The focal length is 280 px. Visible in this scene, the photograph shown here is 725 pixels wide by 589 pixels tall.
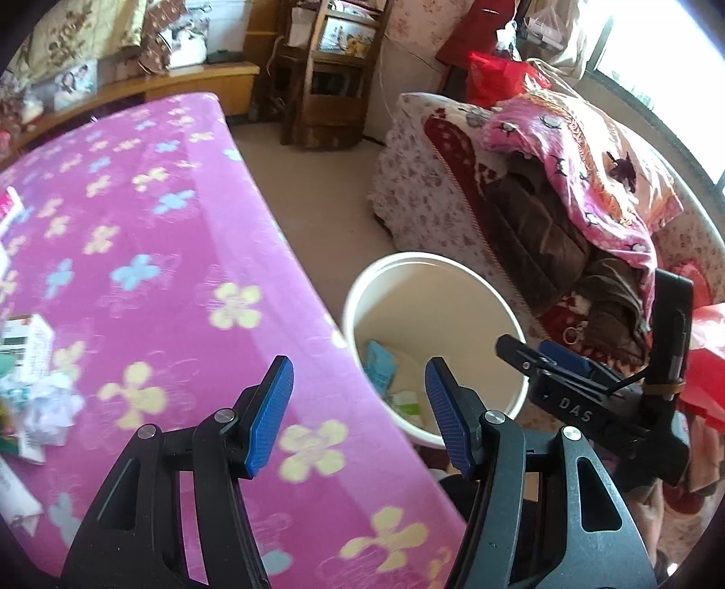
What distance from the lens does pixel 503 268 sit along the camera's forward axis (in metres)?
0.52

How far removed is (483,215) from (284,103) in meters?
1.22

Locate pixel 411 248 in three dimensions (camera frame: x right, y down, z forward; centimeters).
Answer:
(16.3, -14.8, 85.6)

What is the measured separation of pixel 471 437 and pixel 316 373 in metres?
0.11

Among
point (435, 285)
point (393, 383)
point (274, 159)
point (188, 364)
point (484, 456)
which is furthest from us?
point (274, 159)

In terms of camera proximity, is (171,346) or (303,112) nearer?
(171,346)

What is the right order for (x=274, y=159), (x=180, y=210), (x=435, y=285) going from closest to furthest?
1. (x=180, y=210)
2. (x=435, y=285)
3. (x=274, y=159)

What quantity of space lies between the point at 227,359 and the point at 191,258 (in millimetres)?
91

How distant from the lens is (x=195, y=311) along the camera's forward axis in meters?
0.17

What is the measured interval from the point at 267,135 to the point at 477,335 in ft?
4.60

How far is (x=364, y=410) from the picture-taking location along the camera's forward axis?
0.525 ft

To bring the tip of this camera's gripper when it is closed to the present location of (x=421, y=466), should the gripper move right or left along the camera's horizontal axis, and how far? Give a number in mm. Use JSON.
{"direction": "right", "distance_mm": 39}

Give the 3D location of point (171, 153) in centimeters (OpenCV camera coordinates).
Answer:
(-24.4, -18.6, 26.8)

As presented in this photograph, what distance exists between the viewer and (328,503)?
12.0 cm

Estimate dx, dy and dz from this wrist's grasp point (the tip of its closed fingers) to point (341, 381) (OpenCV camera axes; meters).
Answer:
(-0.011, 0.018, 0.037)

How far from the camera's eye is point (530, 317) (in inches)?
20.15

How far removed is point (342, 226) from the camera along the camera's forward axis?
934 millimetres

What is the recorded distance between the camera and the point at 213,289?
7.04 inches

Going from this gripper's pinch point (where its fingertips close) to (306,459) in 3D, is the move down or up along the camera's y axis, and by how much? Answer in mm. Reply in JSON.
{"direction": "down", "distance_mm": 55}

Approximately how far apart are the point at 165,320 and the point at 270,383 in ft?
0.38

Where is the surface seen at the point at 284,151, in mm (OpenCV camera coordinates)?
(-355, -691, 1169)

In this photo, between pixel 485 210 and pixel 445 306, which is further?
pixel 485 210

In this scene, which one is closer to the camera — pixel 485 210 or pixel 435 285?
pixel 435 285

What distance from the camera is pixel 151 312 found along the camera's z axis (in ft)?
0.50

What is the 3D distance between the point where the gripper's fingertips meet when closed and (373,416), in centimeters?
4.9

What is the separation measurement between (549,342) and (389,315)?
29.3 cm

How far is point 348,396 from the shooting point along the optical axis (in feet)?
0.53
